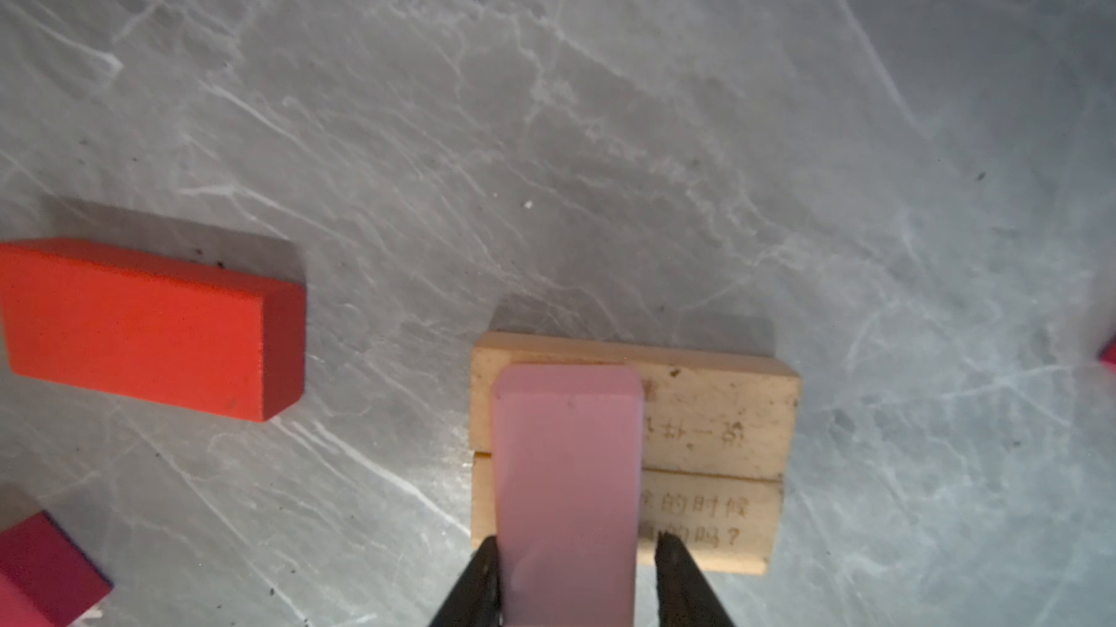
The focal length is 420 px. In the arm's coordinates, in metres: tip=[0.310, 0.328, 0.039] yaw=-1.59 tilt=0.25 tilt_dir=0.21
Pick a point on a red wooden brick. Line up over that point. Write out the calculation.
Red wooden brick: pixel (138, 324)
Going straight down, the gripper lands at: (577, 557)
Gap right in the picture ≈ -0.100 m
Gap up in the picture ≈ 0.048 m
Picture right, in the arm's axes = (cos(yaw), sin(yaw)) = (cos(-1.59), sin(-1.59)) = (-0.019, -1.000)
Picture up, in the arm's axes = (-sin(yaw), cos(yaw)) = (1.000, -0.019)
Move = gap right · picture right + gap up · picture up = -0.100 · (-0.019, -1.000) + 0.048 · (1.000, -0.019) = (0.050, 0.099) m
Goal = tip + move = (0.310, 0.328) + (0.050, 0.099) = (0.360, 0.427) m
Distance to move = √(0.050² + 0.099²) = 0.111 m
Lined up before the move (within 0.02 m)? 0.111 ≥ 0.02, so no
